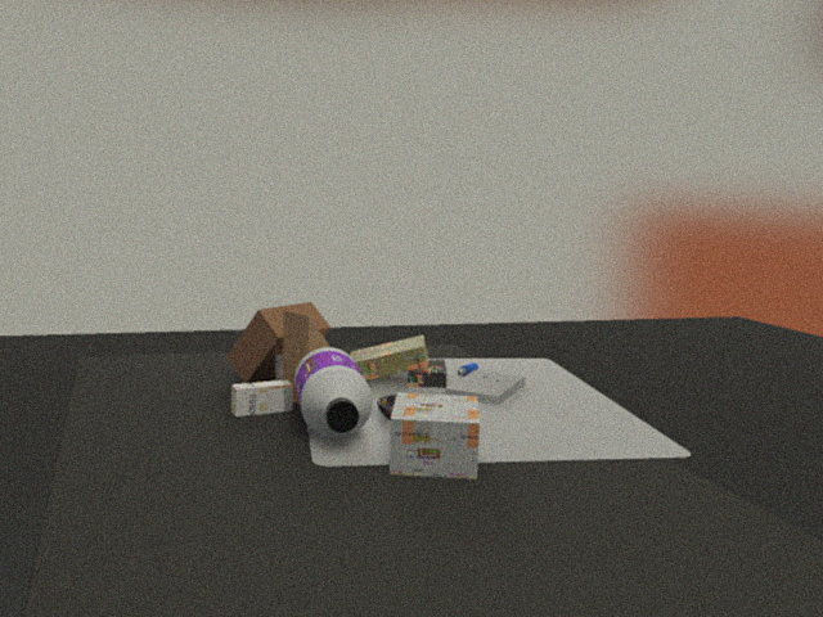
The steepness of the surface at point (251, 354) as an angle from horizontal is 90°.
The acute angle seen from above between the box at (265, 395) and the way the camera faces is 62°.
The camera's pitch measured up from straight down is 81°.
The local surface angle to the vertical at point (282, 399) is 0°.
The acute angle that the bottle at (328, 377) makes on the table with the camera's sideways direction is 78°.
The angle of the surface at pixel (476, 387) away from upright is 88°.
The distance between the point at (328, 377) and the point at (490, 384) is 26.8 cm.
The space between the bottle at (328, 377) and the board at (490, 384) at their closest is 11.8 cm.
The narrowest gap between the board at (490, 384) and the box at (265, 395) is 18.4 cm.
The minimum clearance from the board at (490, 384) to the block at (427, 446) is 15.3 cm.
